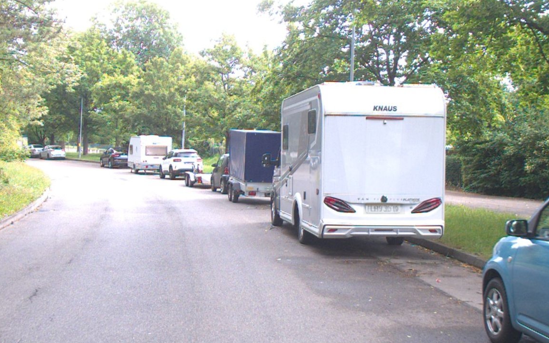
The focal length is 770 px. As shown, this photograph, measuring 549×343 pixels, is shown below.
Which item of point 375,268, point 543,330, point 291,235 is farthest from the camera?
point 291,235

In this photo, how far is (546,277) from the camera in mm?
6040

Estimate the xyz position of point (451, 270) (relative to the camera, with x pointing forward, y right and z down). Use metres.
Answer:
(11.61, 2.62, 1.39)

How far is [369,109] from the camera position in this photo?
12917 millimetres

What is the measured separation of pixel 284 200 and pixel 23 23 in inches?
581

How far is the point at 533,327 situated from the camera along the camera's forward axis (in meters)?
6.34

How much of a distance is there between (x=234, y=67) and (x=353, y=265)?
3747cm

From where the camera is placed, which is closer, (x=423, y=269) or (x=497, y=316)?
(x=497, y=316)

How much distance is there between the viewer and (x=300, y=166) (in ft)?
48.7

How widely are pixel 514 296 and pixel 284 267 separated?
16.3 ft

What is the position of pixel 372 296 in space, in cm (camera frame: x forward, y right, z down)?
(908, 114, 139)

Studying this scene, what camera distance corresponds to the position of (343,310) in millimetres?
8195

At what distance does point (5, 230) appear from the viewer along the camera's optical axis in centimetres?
1635

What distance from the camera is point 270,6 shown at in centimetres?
2499

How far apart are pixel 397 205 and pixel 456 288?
10.7ft

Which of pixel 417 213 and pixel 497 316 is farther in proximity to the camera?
pixel 417 213

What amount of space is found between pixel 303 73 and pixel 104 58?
55747 mm

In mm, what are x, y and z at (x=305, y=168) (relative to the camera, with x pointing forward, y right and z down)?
(14144, 567, -47)

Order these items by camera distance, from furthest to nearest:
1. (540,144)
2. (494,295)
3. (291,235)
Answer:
(540,144) > (291,235) > (494,295)

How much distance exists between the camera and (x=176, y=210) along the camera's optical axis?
22.1 m

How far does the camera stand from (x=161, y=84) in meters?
60.7

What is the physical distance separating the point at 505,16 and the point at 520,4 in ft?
2.27

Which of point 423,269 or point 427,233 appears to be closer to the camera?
point 423,269
